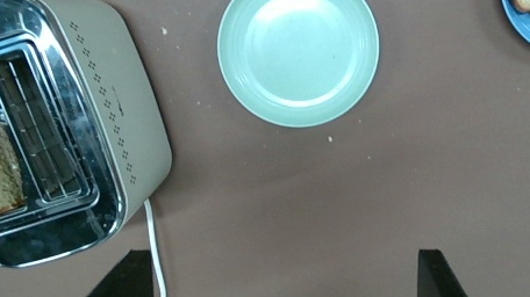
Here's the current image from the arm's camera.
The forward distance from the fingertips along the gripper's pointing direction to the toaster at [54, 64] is 23.0 cm.
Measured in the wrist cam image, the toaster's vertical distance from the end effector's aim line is 6.4 cm up.
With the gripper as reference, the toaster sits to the left.
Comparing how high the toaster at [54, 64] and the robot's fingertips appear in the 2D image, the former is higher.
